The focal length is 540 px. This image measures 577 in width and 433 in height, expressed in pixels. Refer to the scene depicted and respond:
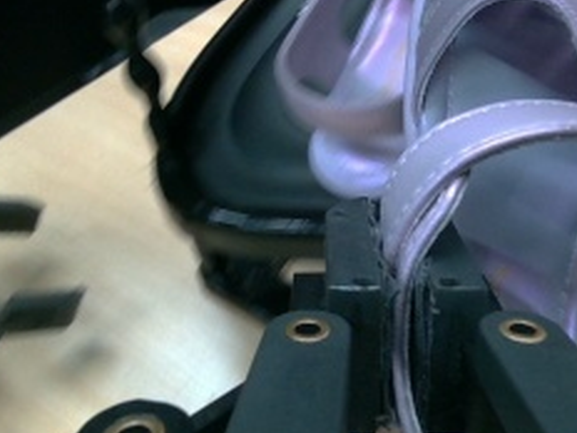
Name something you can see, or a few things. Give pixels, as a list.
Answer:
- lilac strappy sandal (555, 98)

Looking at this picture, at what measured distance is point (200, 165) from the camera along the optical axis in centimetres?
26.6

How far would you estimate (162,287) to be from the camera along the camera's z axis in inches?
13.55

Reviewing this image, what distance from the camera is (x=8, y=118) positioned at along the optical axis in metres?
1.188

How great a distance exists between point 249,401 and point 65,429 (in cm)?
26.9

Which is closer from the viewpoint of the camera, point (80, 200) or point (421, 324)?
point (421, 324)

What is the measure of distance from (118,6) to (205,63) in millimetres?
65

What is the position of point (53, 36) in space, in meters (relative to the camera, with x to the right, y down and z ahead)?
(-0.514, -0.398, 1.227)

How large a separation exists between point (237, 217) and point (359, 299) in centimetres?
15.4

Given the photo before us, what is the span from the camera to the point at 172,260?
14.11 inches

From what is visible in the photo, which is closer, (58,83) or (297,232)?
(297,232)

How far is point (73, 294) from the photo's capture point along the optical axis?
30.1 cm

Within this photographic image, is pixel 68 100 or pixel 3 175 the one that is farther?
pixel 68 100

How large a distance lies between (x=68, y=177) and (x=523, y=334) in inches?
16.51

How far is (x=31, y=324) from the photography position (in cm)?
28.8

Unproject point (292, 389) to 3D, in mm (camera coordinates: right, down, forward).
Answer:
(1, 19, 61)

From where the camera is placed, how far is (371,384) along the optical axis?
7.9 centimetres

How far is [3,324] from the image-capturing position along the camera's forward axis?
0.903 ft
